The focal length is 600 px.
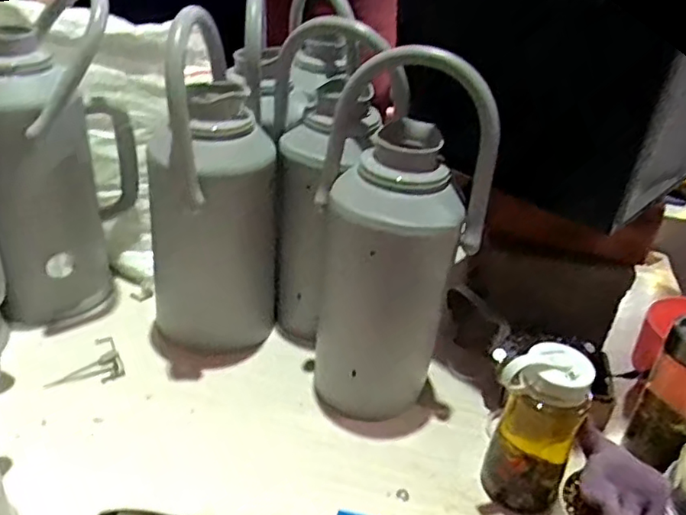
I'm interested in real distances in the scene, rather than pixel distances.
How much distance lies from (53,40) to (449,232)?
621 millimetres

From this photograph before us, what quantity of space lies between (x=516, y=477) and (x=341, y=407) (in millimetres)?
230

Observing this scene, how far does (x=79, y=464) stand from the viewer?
2.254 feet

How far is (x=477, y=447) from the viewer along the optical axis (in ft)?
2.448

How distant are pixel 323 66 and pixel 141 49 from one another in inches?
11.20

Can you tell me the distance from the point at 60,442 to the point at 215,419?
6.99 inches

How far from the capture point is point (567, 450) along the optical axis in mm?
664

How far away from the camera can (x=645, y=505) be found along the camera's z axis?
59.5 centimetres

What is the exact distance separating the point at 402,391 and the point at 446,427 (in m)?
0.072

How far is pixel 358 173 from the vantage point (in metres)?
0.668

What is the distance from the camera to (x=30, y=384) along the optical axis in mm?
760

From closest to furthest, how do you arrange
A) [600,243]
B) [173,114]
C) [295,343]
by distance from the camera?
[173,114] → [600,243] → [295,343]

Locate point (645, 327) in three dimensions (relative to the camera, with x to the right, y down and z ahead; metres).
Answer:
(0.415, 0.096, 0.821)

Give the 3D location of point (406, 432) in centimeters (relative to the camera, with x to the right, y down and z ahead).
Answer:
(8.2, 22.4, 76.6)

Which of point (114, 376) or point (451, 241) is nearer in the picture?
point (451, 241)

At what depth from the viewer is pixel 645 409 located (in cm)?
71.2

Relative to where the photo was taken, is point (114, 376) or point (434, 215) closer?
point (434, 215)

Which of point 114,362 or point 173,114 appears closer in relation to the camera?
point 173,114

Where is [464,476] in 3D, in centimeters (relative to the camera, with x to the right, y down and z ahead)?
(14.2, 25.6, 70.0)

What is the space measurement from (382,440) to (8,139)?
58.5 centimetres

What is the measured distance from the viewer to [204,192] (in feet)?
2.261

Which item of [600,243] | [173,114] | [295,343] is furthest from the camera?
[295,343]

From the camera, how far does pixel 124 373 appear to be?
2.601ft
